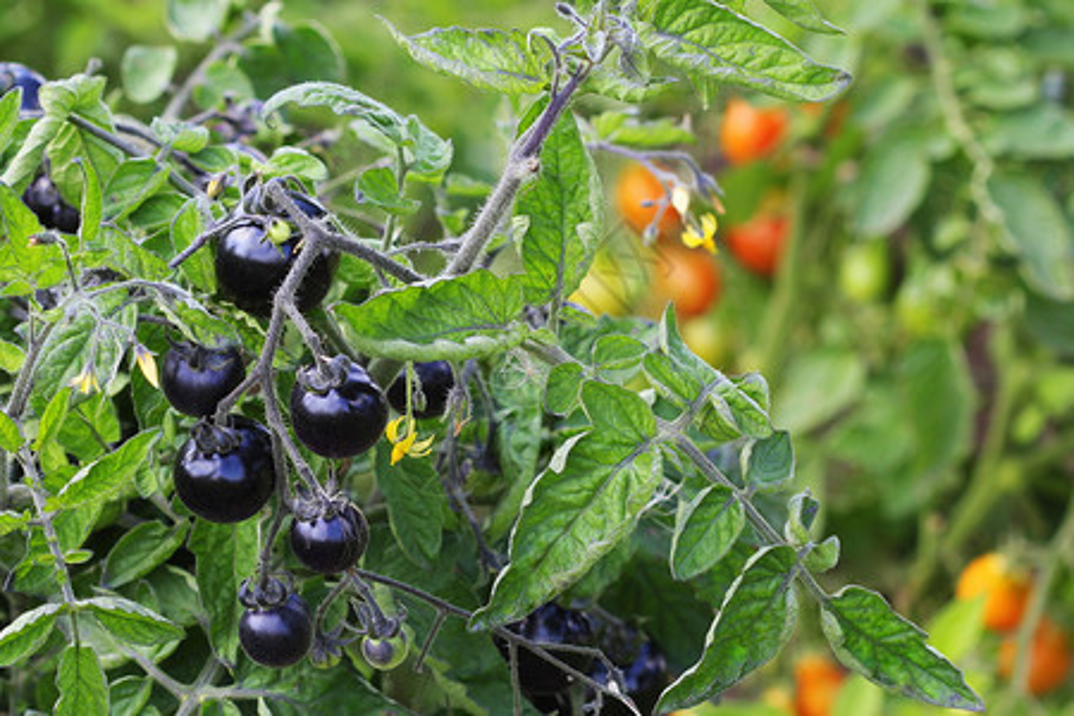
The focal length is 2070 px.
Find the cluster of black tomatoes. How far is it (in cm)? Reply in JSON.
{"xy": [247, 442], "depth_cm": 68.4}
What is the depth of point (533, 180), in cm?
67.2
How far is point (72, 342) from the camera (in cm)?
69.2
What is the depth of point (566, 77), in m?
0.688
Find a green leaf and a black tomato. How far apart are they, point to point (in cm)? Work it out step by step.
Green leaf: pixel (578, 504), depth ≈ 67.1 cm
Black tomato: pixel (268, 270), depth ≈ 67.5 cm
Difference across the image ≈ 12.6 cm
Depth difference = 67.5 - 67.1 = 0.4 cm
Total distance = √(difference across the image² + depth difference²) = √(12.6² + 0.4²) = 12.6 cm
